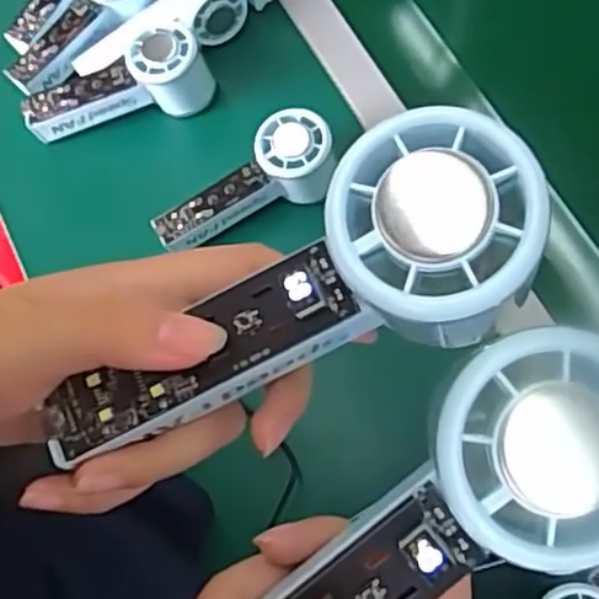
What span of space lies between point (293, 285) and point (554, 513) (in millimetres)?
89

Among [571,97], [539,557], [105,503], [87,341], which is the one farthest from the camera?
[571,97]

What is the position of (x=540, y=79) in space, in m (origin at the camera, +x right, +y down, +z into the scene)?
(0.371, -0.339, 1.113)

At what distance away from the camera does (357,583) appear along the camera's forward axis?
0.632ft

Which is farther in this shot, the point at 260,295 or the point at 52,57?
the point at 52,57

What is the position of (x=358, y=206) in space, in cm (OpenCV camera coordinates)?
(1.7, -2.6, 20.6)

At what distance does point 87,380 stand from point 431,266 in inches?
4.07

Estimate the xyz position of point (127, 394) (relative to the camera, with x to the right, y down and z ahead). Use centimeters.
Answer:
(-4.7, 2.7, 21.9)

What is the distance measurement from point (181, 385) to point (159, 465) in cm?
3.1

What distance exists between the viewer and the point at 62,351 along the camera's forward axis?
203 millimetres

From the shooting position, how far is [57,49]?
0.654 meters

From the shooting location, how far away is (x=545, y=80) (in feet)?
3.638

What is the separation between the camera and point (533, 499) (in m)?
0.177

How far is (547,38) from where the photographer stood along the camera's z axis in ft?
3.499

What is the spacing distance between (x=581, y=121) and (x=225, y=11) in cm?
68.0

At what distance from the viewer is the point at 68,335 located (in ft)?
0.666

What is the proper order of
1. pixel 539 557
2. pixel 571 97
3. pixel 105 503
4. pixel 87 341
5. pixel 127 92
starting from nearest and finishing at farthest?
1. pixel 539 557
2. pixel 87 341
3. pixel 105 503
4. pixel 127 92
5. pixel 571 97

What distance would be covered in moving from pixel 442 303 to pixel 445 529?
0.059 m

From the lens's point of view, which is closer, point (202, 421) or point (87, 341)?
point (87, 341)

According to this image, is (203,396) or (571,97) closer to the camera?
(203,396)

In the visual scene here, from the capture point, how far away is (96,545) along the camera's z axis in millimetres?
388

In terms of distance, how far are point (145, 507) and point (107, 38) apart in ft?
1.348

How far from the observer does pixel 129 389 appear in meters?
0.219
